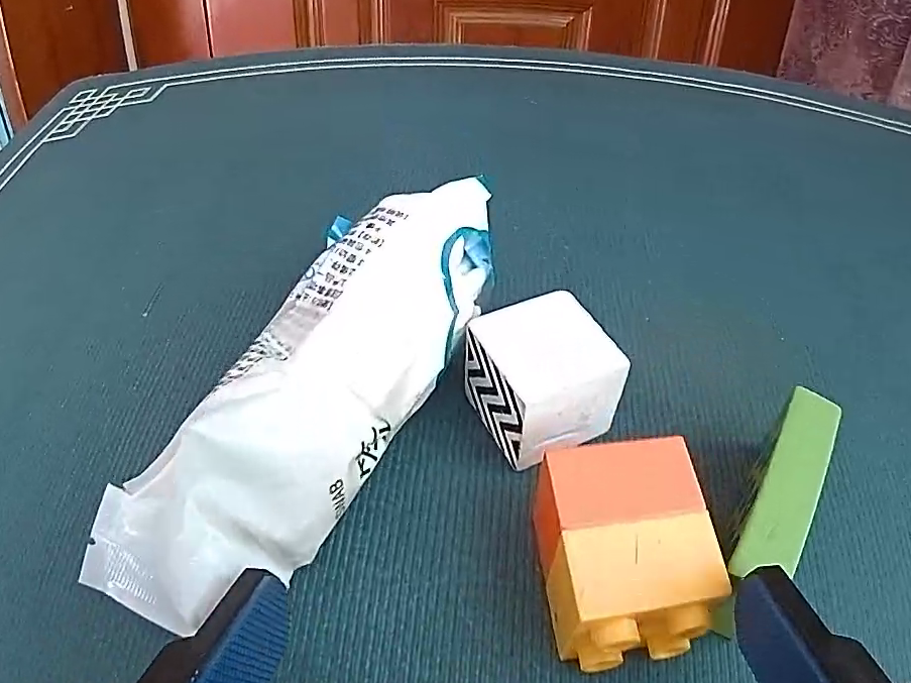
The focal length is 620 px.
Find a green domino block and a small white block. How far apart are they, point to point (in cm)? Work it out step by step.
Green domino block: pixel (790, 482), depth ≈ 13.2 cm
Small white block: pixel (543, 372), depth ≈ 14.6 cm
Gap in the image plane ≈ 6.2 cm
Depth gap = 14.6 - 13.2 = 1.4 cm
Total distance = √(gap in the image plane² + depth gap²) = √(6.2² + 1.4²) = 6.4 cm
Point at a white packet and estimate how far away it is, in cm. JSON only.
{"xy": [262, 468], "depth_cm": 11.0}
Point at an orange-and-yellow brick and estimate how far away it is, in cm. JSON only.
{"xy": [627, 546], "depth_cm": 11.8}
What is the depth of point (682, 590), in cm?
11.3
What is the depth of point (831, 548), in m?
0.154
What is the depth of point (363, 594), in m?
0.140
